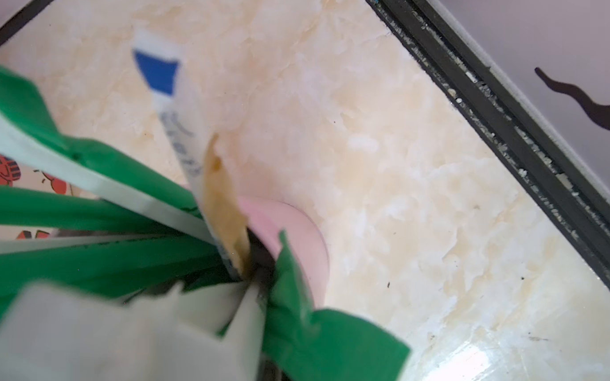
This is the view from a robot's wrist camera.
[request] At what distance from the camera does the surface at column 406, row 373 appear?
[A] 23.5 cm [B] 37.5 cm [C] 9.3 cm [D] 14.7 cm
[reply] A
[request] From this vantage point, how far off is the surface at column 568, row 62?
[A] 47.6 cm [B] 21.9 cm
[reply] B
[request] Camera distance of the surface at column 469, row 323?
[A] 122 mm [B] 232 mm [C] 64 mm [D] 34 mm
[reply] B
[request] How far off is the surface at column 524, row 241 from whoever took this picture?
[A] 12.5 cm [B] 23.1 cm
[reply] B
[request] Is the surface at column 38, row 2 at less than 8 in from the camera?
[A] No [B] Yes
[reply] A
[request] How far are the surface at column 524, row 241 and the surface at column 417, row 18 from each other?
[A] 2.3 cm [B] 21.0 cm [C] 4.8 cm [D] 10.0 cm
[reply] B
